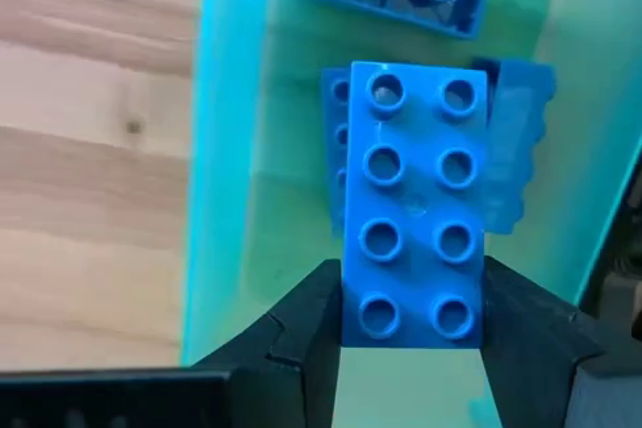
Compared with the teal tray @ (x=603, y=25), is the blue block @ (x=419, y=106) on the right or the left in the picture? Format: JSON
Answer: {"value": "left"}
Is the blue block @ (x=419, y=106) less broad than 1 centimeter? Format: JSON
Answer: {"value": false}
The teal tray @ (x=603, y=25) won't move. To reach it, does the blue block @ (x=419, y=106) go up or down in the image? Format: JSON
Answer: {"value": "up"}
